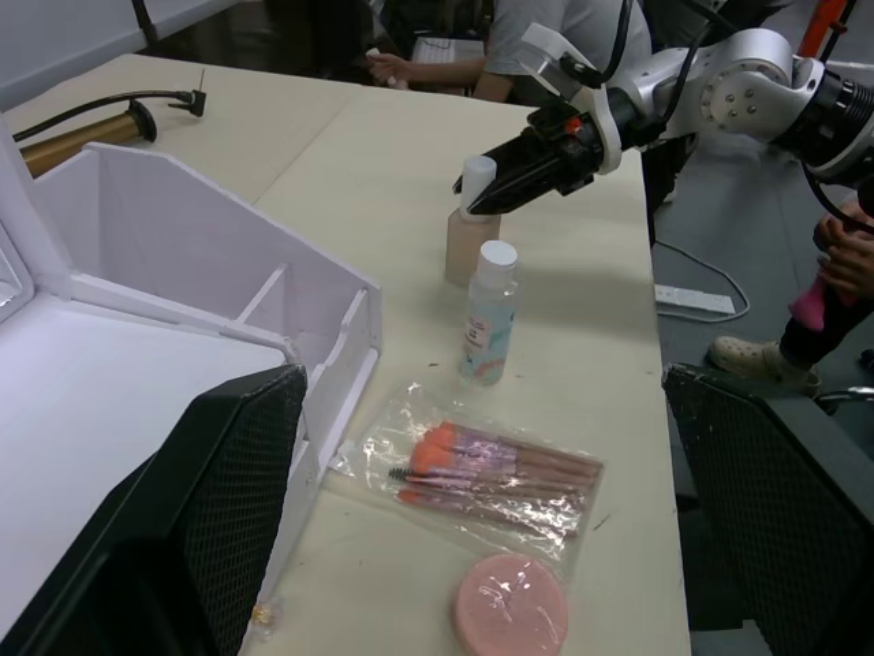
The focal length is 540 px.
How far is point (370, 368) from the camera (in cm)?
36.3
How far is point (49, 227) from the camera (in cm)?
22.3
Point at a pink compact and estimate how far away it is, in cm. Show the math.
Pixel: (511, 604)
Opposite edges: (455, 605), (566, 605)
Apparent size = 566 - 455 = 111 px
Real size ≈ 5.3 cm
Distance = focal length * real size / apparent size = 540 * 5.3 / 111 = 25.8 cm
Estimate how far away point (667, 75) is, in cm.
36.3
